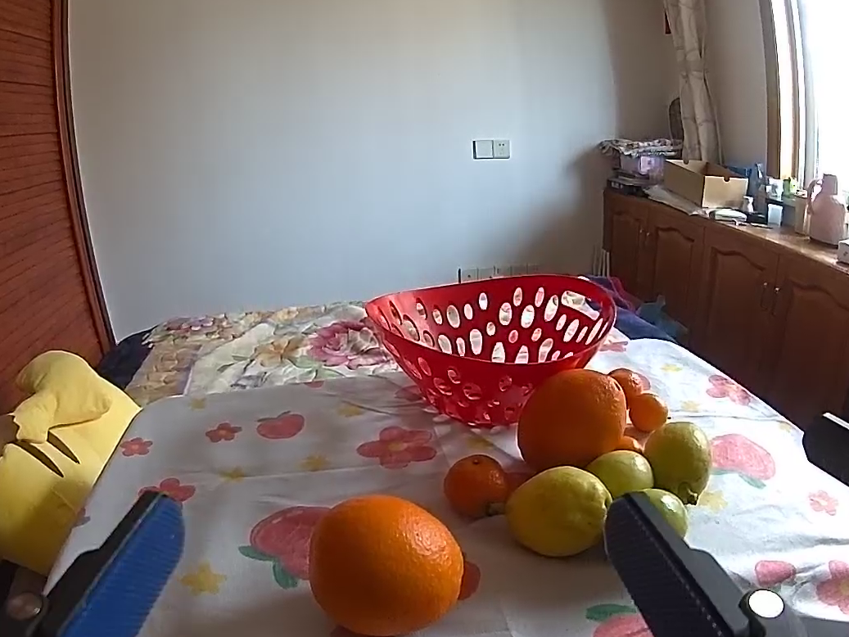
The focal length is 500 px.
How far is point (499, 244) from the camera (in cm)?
228.5
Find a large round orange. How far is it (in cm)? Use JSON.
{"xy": [385, 564], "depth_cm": 22.9}
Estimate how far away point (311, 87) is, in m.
1.885
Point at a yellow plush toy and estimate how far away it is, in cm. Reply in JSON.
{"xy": [16, 494], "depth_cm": 45.2}
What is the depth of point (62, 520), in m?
0.487
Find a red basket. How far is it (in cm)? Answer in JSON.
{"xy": [462, 360], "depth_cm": 38.3}
